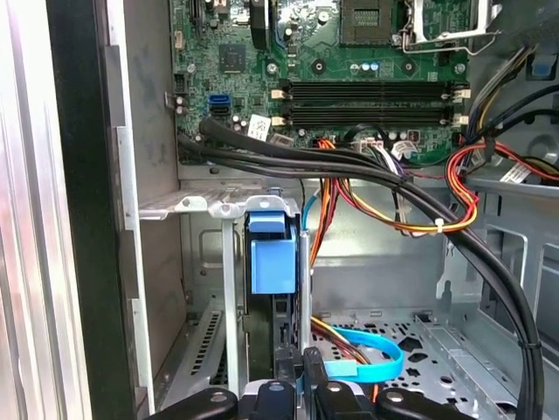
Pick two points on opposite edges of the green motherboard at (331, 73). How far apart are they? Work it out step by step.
True size ≈ 24.1 cm
Edge pixels: (174, 73), (465, 73)
Apparent size = 465 − 174 = 291 px
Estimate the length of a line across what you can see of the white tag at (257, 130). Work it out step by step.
True size ≈ 1.4 cm
Edge pixels: (255, 138), (261, 117)
Apparent size = √((261 − 255)² + (138 − 117)²) = 22 px
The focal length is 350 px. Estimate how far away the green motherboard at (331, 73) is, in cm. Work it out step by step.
Distance = focal length × true size ÷ apparent size = 350 × 24.1 ÷ 291 = 29.0 cm
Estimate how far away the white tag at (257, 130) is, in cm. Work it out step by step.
Distance = focal length × true size ÷ apparent size = 350 × 1.4 ÷ 22 = 22.3 cm
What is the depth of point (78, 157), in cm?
13.9
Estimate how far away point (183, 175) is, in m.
0.302
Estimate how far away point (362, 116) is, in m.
0.288
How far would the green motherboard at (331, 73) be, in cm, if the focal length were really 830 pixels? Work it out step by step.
Distance = focal length × true size ÷ apparent size = 830 × 24.1 ÷ 291 = 68.7 cm
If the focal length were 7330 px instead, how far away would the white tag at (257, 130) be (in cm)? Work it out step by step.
Distance = focal length × true size ÷ apparent size = 7330 × 1.4 ÷ 22 = 466.5 cm
